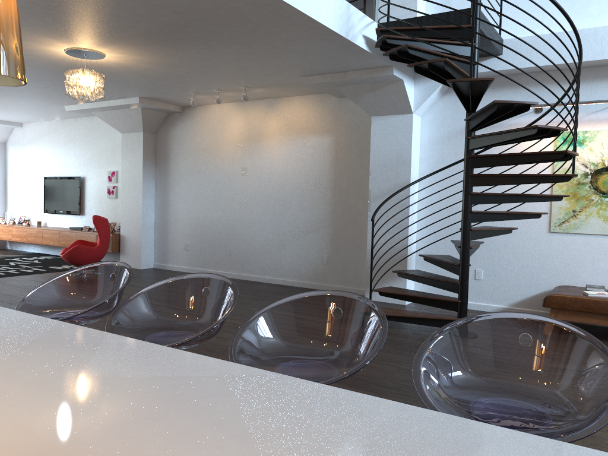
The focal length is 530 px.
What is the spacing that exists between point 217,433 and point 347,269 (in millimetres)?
6830

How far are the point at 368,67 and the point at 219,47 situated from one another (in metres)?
1.83

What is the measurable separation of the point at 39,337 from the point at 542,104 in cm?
597

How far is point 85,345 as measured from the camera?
1677 mm

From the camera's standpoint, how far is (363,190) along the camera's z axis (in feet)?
25.2

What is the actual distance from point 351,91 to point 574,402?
19.9ft

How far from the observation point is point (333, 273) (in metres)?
7.97

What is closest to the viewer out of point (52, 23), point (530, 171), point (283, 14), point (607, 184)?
point (283, 14)

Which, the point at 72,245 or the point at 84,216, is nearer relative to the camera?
the point at 72,245

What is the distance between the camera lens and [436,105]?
23.2ft

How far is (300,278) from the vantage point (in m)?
8.29

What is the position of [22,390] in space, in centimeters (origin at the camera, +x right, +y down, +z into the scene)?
(-68, 39, 128)

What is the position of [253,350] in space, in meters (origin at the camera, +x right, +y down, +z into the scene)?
(-0.17, 0.42, 1.81)

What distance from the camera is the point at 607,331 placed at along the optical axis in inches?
231

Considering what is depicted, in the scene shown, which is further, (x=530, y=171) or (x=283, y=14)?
(x=530, y=171)

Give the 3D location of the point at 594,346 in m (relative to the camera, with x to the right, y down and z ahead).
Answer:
(0.79, 0.32, 1.44)

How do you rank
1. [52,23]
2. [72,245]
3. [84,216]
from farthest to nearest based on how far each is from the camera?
1. [84,216]
2. [72,245]
3. [52,23]

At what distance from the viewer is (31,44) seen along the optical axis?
5.81 m

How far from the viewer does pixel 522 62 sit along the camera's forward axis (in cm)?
620

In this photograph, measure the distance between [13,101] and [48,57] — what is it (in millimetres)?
3774

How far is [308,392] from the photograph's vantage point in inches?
52.1

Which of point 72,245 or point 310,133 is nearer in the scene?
point 310,133

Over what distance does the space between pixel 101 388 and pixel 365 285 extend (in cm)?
655
